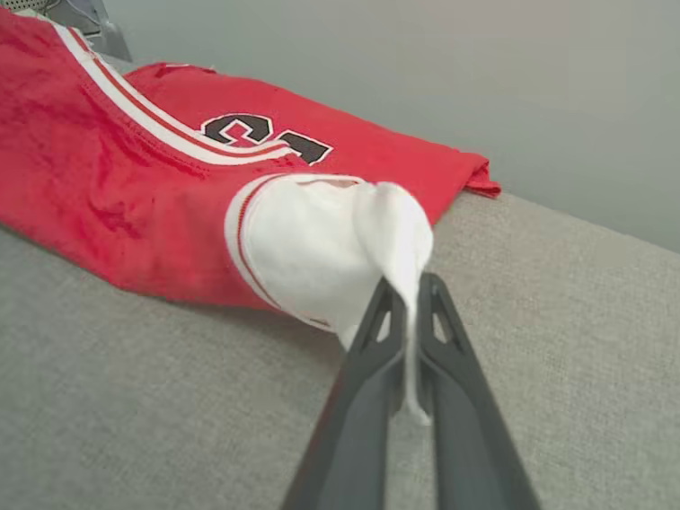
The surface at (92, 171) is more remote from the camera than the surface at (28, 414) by 0.060 m.
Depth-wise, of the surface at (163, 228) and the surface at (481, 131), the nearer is the surface at (163, 228).
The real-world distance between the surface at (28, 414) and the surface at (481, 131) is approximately 0.474 m.
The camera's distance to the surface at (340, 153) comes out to 0.341 m.
